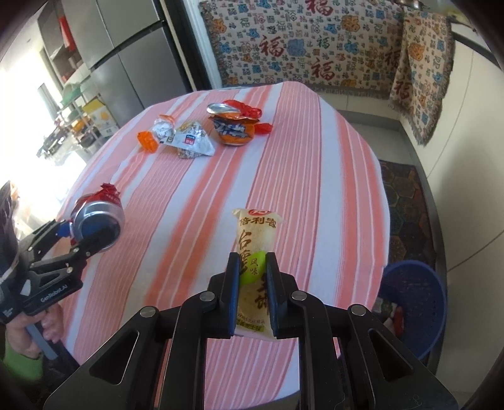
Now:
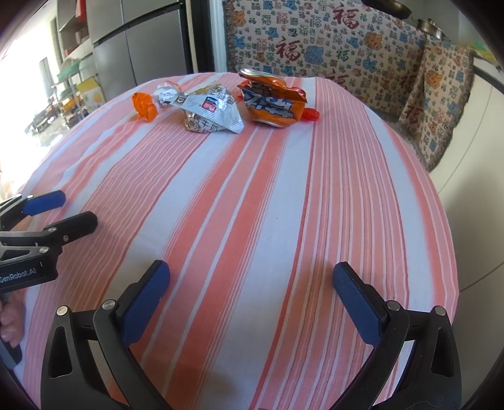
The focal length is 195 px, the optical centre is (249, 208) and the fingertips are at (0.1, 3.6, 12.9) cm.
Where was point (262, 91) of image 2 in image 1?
[224, 121]
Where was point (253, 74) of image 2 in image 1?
[214, 112]
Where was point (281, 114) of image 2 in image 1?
[240, 135]
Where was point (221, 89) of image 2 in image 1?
[196, 126]
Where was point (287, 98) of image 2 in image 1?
[241, 124]
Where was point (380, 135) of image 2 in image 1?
[326, 132]
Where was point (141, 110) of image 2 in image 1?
[146, 145]
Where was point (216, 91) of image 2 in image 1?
[192, 128]
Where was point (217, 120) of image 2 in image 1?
[196, 150]
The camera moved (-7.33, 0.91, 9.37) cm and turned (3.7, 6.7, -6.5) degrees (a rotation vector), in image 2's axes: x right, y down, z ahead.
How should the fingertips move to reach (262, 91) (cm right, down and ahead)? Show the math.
In image 1: (224, 121)
Lens distortion: too large to triangulate
Estimated depth ≈ 19.2 cm
Right of the camera ≈ 1.4 cm
Down from the camera ≈ -13.3 cm
From the fingertips = (right, down, depth) - fingertips = (1.4, -13.3, 19.2) - (0.1, 3.6, 12.9) = (1.3, -16.9, 6.3) cm
Is that point where the fingertips would close? no
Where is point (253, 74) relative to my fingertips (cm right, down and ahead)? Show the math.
In image 1: (214, 112)
Lens distortion: too large to triangulate
Estimated depth ≈ 17.2 cm
Right of the camera ≈ 0.4 cm
Down from the camera ≈ -14.2 cm
From the fingertips = (right, down, depth) - fingertips = (0.4, -14.2, 17.2) - (0.1, 3.6, 12.9) = (0.3, -17.8, 4.3) cm
Is that point where the fingertips would close? no
